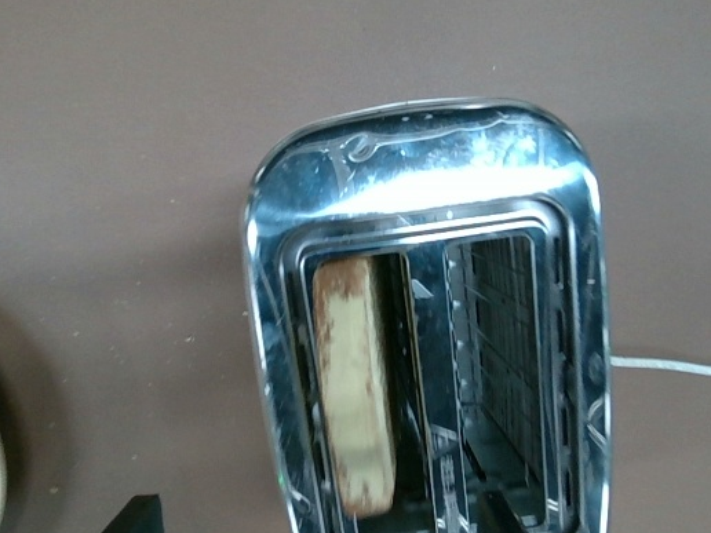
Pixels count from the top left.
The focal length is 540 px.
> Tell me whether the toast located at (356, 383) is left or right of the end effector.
right
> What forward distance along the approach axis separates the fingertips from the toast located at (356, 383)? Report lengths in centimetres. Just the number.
7.0
